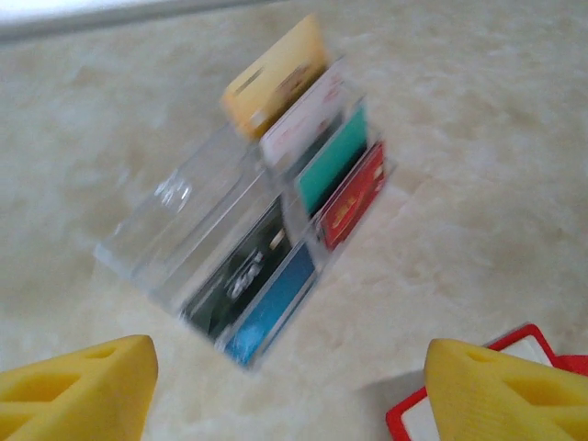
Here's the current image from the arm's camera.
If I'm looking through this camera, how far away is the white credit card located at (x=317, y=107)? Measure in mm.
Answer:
about 242 mm
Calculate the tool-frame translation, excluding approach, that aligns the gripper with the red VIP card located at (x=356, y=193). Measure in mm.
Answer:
49 mm to the right, 27 mm down
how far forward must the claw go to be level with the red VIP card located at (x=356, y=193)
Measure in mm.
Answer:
about 185 mm
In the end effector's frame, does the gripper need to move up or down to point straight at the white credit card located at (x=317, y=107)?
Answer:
up
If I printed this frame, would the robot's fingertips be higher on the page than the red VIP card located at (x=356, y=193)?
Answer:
no
